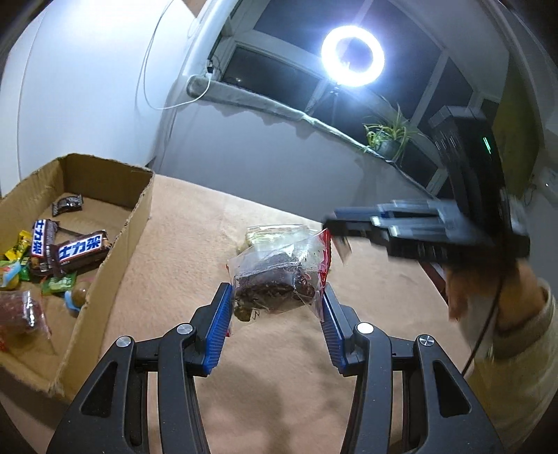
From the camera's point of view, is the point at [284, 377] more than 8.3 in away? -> no
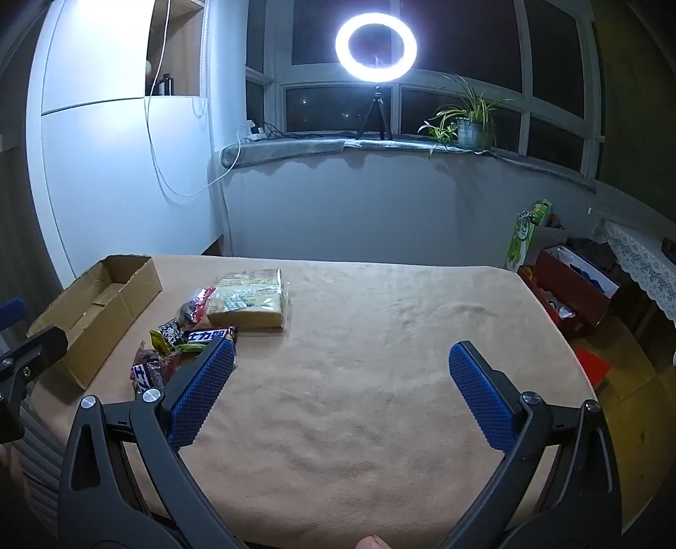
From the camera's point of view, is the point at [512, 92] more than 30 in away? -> yes
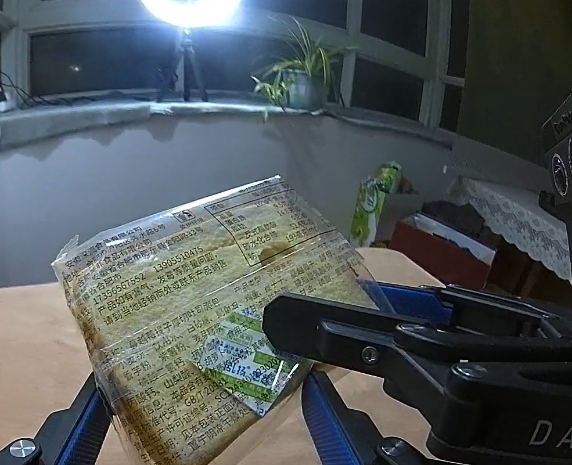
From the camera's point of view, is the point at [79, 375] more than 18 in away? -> no
